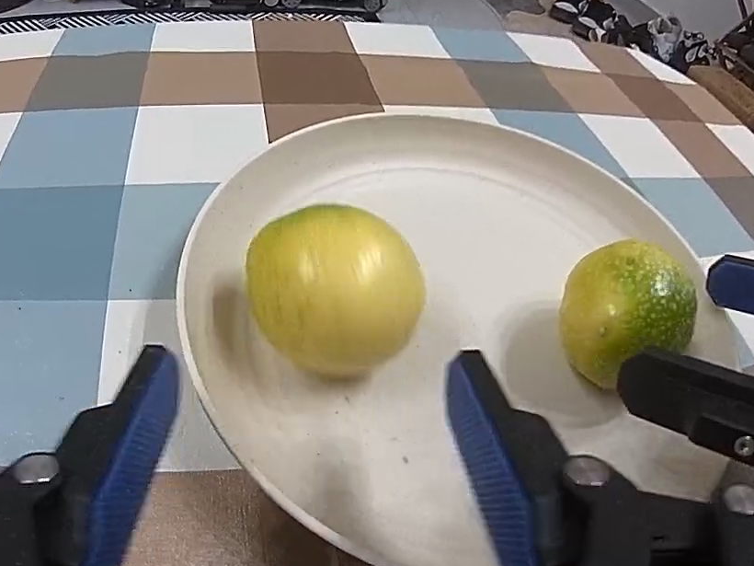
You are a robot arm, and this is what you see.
to bring the greener speckled fruit at <628, 311> to the white plate at <419, 168>, closer to camera or farther from camera?
[A] closer
[B] farther
[B] farther
Is the white plate at <419, 168> a place that the yellow-green fruit at <334, 290> reaches by moving closer to the camera or farther from the camera?
[A] closer
[B] farther
[B] farther
Is the greener speckled fruit at <628, 311> to the right of the yellow-green fruit at <334, 290> or to the left of it, in the image?
[A] right
[B] left
[A] right
To get the greener speckled fruit at <628, 311> over to the white plate at <419, 168>, would it have to go right or left in the image?
[A] left
[B] right
[A] left
